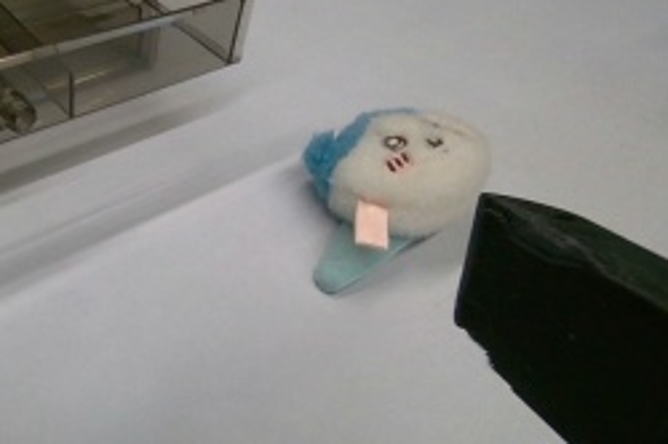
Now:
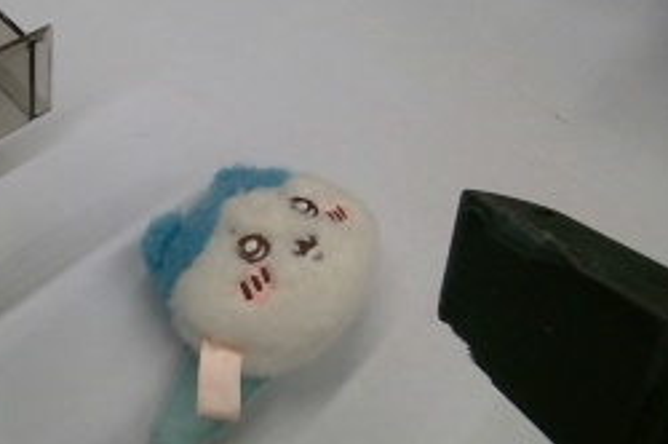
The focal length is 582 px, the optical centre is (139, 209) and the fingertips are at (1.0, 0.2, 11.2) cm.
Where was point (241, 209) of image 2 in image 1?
[385, 121]
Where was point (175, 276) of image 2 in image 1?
[334, 163]
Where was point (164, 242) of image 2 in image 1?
[324, 145]
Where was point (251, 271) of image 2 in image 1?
[394, 155]
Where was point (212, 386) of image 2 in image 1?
[366, 226]
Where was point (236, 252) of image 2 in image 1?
[382, 145]
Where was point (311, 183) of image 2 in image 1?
[436, 114]
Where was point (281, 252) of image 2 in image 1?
[416, 145]
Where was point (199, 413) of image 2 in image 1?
[356, 244]
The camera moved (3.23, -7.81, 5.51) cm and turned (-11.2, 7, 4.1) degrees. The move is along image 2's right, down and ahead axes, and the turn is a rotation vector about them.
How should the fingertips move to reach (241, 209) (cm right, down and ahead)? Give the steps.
Same point in image 1: (385, 121)
Lens distortion: small
Corrected for the turn = (385, 121) rotated by (11.2, -7, -4.1) degrees = (304, -9)
Disparity in y = -9 − 209 = -218 px
Pixels from centre = -9 − 209 = -218 px
Depth = (focal length × move down − pixels from centre × move ahead) ÷ disparity = (582 × (-7.81) − (-218) × 5.51) ÷ (-218) = (-4545.42 − (-1201.18)) ÷ (-218) = -3344.24 ÷ (-218) = 15.3 cm
Right of the camera = (x − centre x) × depth ÷ focal length = (241 − 139) × 15.3 ÷ 582 = 2.7 cm
Down from the camera = (y − centre y) × depth ÷ focal length = (209 − 209) × 15.3 ÷ 582 = 0.0 cm
Offset = (right, down, depth) − fingertips = (2.7, 0.0, 15.3) − (1.0, 0.2, 11.2) = (1.7, -0.2, 4.1) cm
Between the fingers? no
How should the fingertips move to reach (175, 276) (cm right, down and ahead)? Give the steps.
Same point in image 1: (334, 163)
Lens distortion: small
Corrected for the turn = (334, 163) rotated by (11.2, -7, -4.1) degrees = (255, 37)
Disparity in y = 37 − 276 = -239 px
Pixels from centre = 37 − 209 = -172 px
Depth = (focal length × move down − pixels from centre × move ahead) ÷ disparity = (582 × (-7.81) − (-172) × 5.51) ÷ (-239) = (-4545.42 − (-947.72)) ÷ (-239) = -3597.7 ÷ (-239) = 15.1 cm
Right of the camera = (x − centre x) × depth ÷ focal length = (175 − 139) × 15.1 ÷ 582 = 0.9 cm
Down from the camera = (y − centre y) × depth ÷ focal length = (276 − 209) × 15.1 ÷ 582 = 1.7 cm
Offset = (right, down, depth) − fingertips = (0.9, 1.7, 15.1) − (1.0, 0.2, 11.2) = (-0.1, 1.5, 3.9) cm
Between the fingers? no
